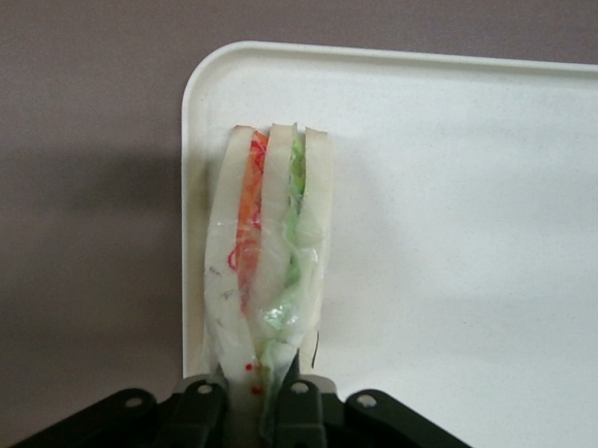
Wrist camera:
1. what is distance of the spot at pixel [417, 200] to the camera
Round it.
22 cm
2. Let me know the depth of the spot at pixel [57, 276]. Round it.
22 cm
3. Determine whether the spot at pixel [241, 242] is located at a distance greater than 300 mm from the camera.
No
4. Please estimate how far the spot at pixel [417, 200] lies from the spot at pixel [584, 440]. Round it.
19 cm
